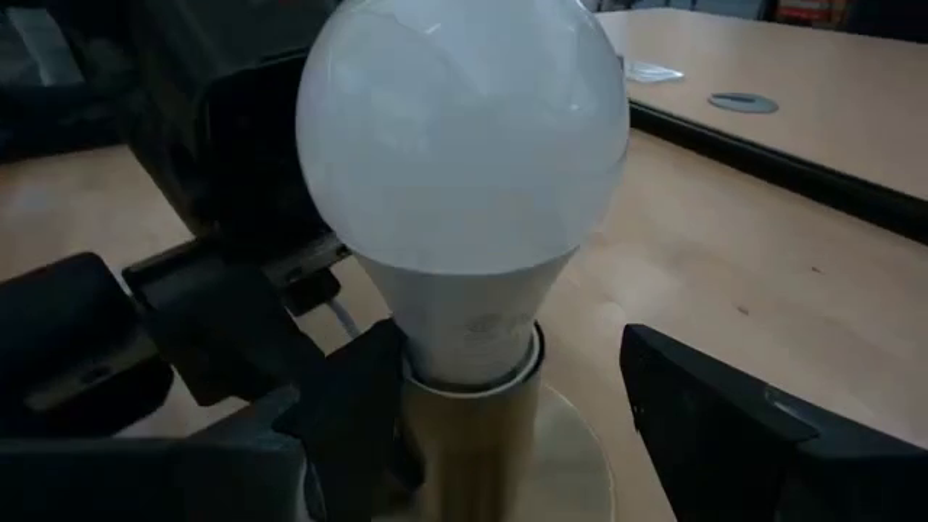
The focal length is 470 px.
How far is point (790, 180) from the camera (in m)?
0.36
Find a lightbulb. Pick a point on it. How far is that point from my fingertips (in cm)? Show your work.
Where the fingertips would meet: at (514, 345), depth ≈ 10.9 cm
Lightbulb: at (461, 106), depth ≈ 6.3 cm
Ahead = object depth - fingertip depth = 6.3 - 10.9 = -4.6 cm
Right of the fingertips ≈ -1.1 cm
Down from the fingertips ≈ -4.0 cm
Distance = sqrt(ahead^2 + right^2 + down^2) = sqrt((-4.6)^2 + (-1.1)^2 + (-4.0)^2) = 6.2 cm
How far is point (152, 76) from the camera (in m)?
0.12
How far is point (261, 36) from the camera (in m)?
0.11
